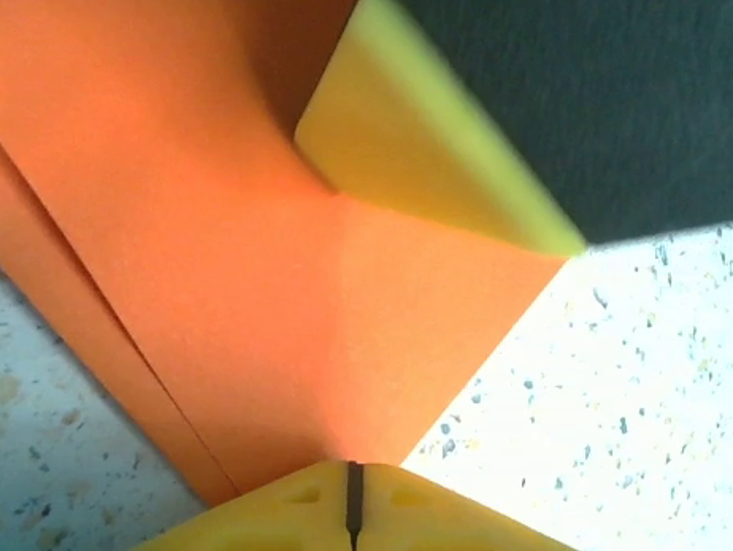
Say whether the arm needs to shift left or right to align with the sheet located at (205, 192).
Left for the sheet located at (205, 192).

In the gripper frame, how far must I translate up or down so I'm aligned with the sheet located at (205, 192) in mm?
Target offset 44 mm up.

Given the gripper's current pointing direction, how far ahead of the fingertips is the sheet located at (205, 192) in mm?
The sheet located at (205, 192): 11 mm.

